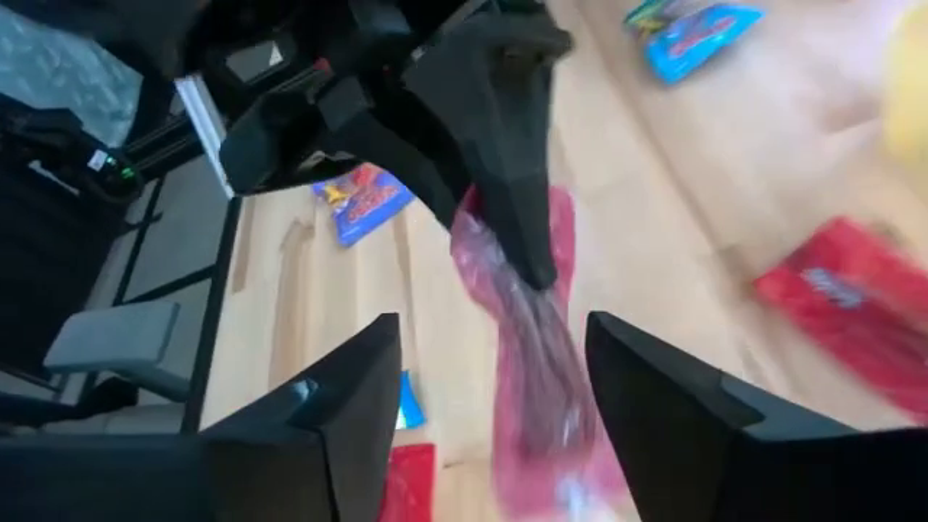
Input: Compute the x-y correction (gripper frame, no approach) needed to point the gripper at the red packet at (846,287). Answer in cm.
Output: The gripper should go 16.6 centimeters right and 3.3 centimeters down.
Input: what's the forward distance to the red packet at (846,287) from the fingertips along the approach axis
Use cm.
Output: 10.2 centimeters more.
